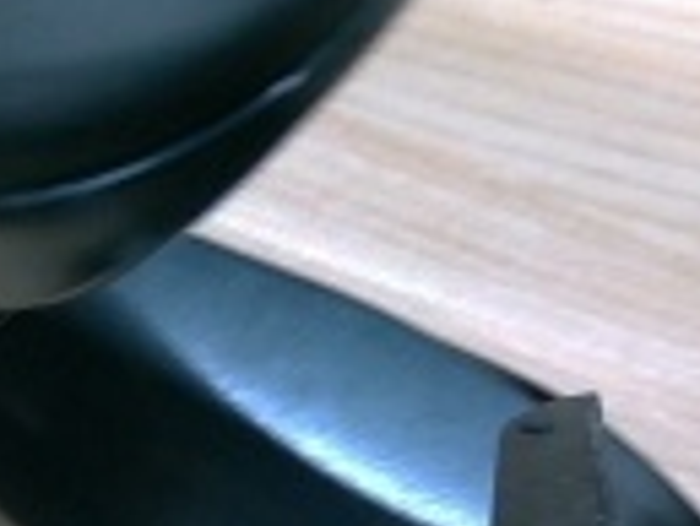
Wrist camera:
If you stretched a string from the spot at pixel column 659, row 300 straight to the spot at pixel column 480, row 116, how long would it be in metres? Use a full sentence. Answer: The estimated distance from the spot at pixel column 480, row 116 to the spot at pixel column 659, row 300 is 0.044 m.
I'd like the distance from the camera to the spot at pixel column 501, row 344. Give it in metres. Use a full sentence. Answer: The image puts the spot at pixel column 501, row 344 at a depth of 0.156 m.
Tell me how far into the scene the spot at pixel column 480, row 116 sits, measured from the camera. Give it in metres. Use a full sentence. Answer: Looking through the camera, the spot at pixel column 480, row 116 is about 0.181 m away.
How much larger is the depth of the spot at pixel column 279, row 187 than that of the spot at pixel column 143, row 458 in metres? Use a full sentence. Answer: Seen from the camera, the spot at pixel column 279, row 187 lies further off than the spot at pixel column 143, row 458 by about 0.032 m.
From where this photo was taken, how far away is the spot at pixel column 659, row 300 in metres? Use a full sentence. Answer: Seen from the camera, the spot at pixel column 659, row 300 lies at a depth of 0.152 m.
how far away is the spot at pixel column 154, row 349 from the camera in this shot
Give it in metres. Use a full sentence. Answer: From where the picture was taken, the spot at pixel column 154, row 349 is about 0.159 m away.
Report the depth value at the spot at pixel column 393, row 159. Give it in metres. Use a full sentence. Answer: The distance between the camera and the spot at pixel column 393, row 159 comes out to 0.181 m.
